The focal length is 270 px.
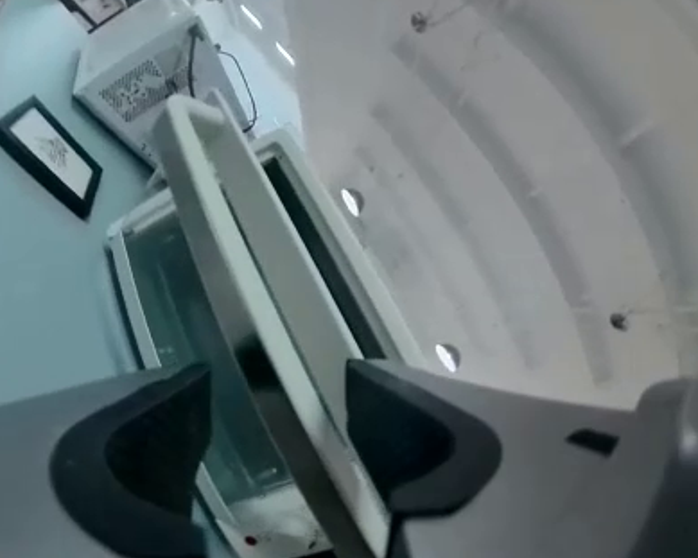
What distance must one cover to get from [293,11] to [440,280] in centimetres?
530.4

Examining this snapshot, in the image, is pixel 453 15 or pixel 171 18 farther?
pixel 453 15

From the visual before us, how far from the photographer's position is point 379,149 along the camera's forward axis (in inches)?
199.11

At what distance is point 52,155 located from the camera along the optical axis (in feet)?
0.544

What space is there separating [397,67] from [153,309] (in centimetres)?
450.0

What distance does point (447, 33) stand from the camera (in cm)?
235.9

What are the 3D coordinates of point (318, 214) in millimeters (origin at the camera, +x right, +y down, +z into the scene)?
(-28, -62, 254)

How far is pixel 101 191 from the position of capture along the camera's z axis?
0.835ft

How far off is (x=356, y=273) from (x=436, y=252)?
5485 mm

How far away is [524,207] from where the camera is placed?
3140 mm

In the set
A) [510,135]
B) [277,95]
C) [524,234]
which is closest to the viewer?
[510,135]

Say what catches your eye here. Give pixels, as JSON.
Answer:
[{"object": "smooth white bar handle", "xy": [241, 279]}]

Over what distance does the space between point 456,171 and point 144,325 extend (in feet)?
14.388

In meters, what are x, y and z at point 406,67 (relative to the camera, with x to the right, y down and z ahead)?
(0.986, -2.933, 3.235)

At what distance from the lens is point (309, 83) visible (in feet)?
10.184

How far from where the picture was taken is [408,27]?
8.704ft

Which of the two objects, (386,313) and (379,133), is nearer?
(386,313)

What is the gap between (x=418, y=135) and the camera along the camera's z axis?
4.004 m
